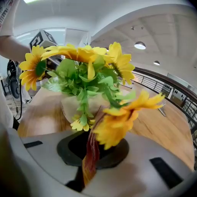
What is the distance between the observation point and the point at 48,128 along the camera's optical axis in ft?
0.32

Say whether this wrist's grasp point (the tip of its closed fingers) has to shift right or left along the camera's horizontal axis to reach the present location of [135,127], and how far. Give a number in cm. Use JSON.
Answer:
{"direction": "right", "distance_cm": 11.1}

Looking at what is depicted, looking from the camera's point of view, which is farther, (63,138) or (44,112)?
(44,112)

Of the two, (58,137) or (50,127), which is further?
(50,127)

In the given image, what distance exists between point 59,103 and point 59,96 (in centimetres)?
5.2

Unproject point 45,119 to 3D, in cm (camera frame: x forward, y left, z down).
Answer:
(11.3, 13.5, 5.4)

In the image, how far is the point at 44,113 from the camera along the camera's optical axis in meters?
0.13

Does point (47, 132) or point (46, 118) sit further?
point (46, 118)

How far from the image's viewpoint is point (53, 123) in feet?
0.37

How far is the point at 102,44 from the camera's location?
3491mm

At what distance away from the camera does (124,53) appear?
4236 millimetres

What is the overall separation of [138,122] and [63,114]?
21.6 cm

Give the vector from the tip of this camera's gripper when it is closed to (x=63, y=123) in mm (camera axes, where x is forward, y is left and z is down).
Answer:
(10, 70, 11)

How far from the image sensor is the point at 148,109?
0.21 m

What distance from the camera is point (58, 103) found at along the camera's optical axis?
174 millimetres

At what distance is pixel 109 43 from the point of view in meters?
3.47

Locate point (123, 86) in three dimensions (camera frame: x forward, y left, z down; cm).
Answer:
(44.0, -19.7, -9.5)

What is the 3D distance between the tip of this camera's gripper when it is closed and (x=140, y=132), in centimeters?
12.8

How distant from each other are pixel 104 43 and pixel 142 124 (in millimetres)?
5436

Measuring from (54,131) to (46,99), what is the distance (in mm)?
151

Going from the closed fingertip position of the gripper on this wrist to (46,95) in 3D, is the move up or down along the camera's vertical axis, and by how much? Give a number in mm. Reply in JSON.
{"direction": "up", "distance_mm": 60}

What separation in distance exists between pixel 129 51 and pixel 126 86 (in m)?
5.78

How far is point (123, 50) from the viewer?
4001mm

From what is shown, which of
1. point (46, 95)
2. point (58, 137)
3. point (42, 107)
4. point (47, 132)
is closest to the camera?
point (58, 137)

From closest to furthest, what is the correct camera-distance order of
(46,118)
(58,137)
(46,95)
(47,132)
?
(58,137) < (47,132) < (46,118) < (46,95)

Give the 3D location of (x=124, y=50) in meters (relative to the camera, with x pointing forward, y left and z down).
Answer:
(3.973, -2.274, -4.127)

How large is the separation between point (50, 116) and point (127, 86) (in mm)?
515
